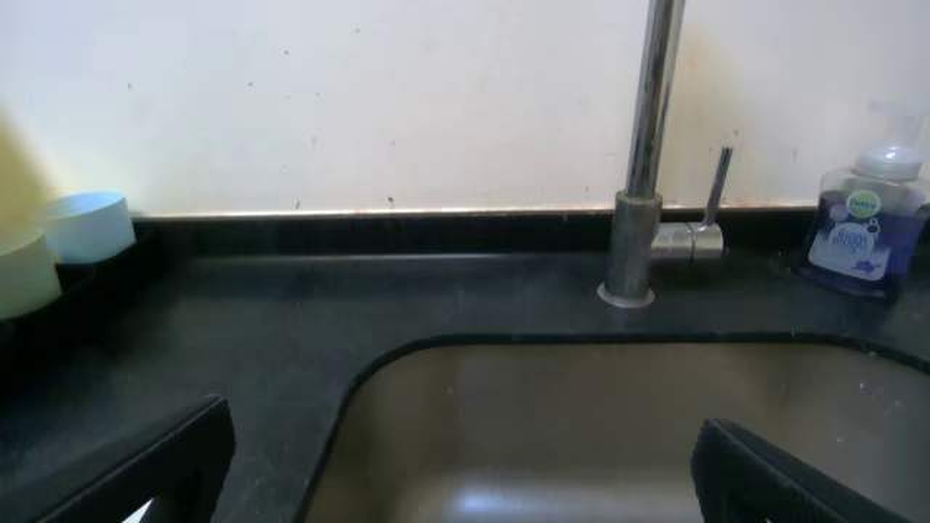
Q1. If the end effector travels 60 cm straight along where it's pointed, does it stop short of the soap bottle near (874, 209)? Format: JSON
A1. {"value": false}

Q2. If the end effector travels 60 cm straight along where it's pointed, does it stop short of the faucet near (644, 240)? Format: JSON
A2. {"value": false}

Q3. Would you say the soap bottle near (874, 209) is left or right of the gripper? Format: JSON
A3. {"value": "right"}

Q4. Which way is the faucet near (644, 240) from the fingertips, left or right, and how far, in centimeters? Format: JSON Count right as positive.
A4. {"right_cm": 13.6}

